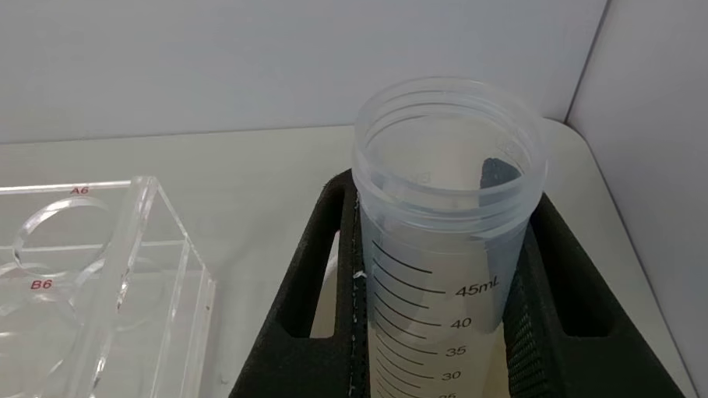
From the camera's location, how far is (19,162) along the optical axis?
0.294m

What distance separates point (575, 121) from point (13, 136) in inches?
12.70

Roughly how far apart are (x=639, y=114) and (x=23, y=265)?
0.814ft

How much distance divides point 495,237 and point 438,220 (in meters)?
0.012

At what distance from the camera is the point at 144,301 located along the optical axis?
21.1 centimetres

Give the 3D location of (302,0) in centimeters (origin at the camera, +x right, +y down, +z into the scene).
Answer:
(-2.3, -9.2, 23.7)

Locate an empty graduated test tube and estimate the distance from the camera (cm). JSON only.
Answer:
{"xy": [442, 261], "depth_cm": 9.5}

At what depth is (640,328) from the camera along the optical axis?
0.690ft

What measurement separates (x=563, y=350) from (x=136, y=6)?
9.30 inches

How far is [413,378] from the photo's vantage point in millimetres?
118

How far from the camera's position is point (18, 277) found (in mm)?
171

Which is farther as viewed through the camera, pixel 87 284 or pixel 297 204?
pixel 297 204

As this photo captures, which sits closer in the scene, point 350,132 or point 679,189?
point 679,189

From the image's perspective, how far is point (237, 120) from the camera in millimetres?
294

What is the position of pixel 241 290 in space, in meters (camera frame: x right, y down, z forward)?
(-0.051, 0.041, 0.234)

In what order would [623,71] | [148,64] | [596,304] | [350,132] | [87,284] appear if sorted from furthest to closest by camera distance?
[350,132] → [148,64] → [623,71] → [87,284] → [596,304]

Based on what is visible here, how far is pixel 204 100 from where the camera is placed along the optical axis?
282 mm

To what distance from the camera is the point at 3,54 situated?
25.7cm
